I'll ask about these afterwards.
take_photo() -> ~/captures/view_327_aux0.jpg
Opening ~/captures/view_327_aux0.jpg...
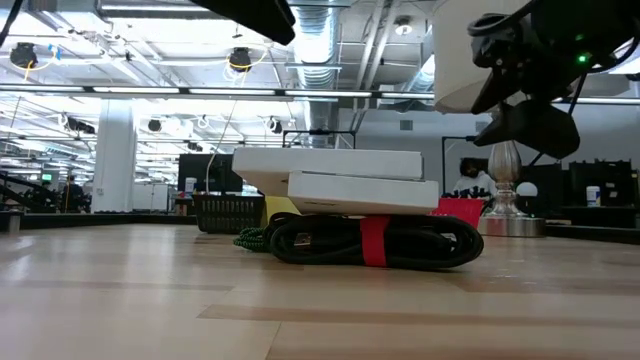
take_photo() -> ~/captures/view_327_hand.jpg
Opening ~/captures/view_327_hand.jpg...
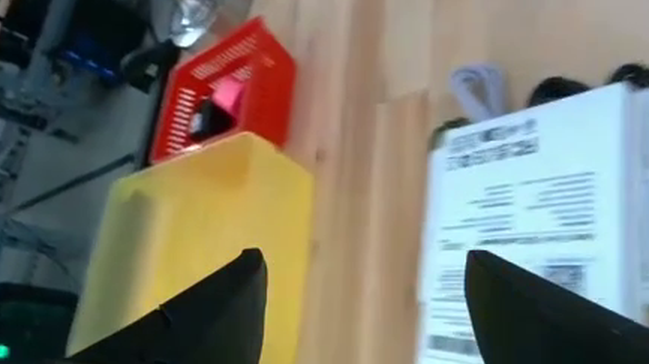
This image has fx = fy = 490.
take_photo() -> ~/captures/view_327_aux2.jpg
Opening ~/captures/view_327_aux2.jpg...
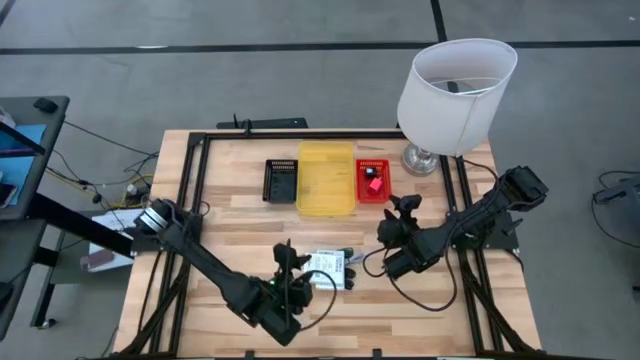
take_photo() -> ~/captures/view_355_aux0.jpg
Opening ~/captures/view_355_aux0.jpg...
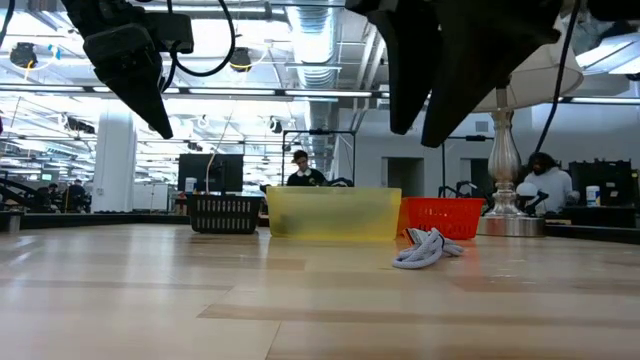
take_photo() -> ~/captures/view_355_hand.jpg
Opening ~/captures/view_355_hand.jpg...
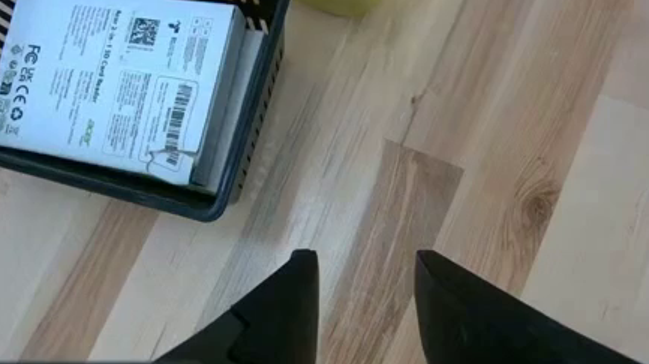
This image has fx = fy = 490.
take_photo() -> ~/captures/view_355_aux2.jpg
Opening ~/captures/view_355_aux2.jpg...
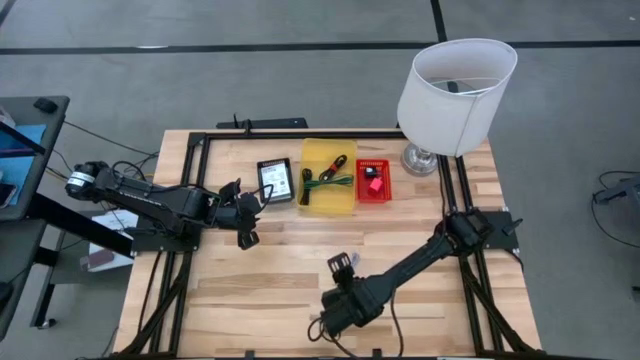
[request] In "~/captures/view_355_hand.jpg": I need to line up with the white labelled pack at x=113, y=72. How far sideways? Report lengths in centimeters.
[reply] 10.9cm to the left
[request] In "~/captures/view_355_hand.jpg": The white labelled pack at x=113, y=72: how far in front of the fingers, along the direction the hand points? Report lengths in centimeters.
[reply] About 13.3cm
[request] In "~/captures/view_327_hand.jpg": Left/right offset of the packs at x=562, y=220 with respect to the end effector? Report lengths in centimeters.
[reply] 7.6cm to the right
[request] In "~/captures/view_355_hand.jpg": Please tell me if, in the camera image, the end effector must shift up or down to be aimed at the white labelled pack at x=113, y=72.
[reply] Up
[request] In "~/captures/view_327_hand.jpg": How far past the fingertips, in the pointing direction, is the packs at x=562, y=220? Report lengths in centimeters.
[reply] About 6.6cm
